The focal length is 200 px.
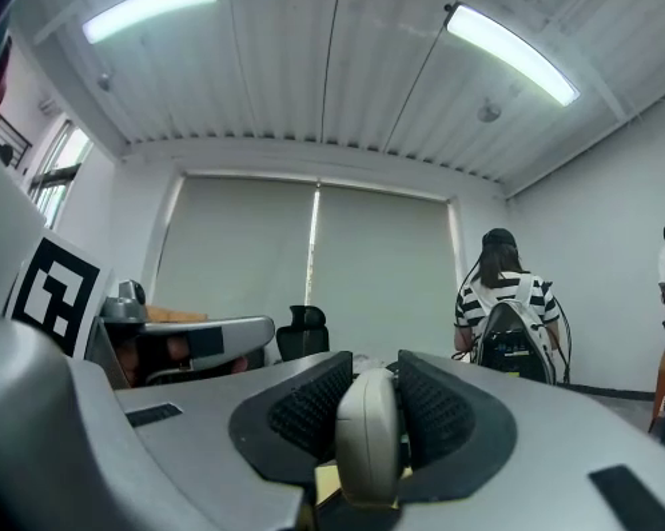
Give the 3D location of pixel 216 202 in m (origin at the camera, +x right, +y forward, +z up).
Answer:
(-1.776, 2.920, 0.927)

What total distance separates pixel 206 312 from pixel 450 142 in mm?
4151

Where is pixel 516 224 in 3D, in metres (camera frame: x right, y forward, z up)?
(3.451, 2.865, 0.762)

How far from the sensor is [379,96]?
6.122 feet

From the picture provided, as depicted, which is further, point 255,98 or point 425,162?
point 425,162

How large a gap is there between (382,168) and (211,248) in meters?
2.736

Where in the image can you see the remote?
(369, 431)

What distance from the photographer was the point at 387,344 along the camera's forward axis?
2.716 meters

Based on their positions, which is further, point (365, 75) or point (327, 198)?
point (327, 198)

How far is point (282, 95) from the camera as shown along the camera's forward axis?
6.579 ft

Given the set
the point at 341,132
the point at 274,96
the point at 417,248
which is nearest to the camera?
the point at 274,96

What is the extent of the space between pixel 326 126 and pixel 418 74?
134.4 centimetres

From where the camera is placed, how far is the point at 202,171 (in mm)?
2910

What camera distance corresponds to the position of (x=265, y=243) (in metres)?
2.854

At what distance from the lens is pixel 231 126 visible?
8.208 ft

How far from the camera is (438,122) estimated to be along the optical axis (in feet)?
6.630

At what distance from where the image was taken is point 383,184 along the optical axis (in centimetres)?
293.4

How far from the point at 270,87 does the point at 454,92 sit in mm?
2108
